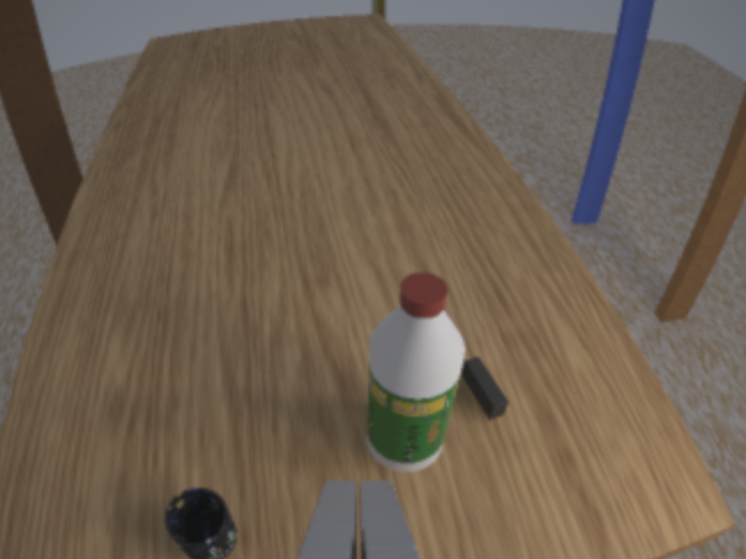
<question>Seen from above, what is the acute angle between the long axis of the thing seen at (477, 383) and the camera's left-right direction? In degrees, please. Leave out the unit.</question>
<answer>68</answer>
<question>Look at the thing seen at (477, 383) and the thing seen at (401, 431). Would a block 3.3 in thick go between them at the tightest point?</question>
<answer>no</answer>
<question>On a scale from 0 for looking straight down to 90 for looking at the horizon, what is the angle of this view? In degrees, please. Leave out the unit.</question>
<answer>48</answer>
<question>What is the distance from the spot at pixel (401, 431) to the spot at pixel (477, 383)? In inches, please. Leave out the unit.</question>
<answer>4.6</answer>
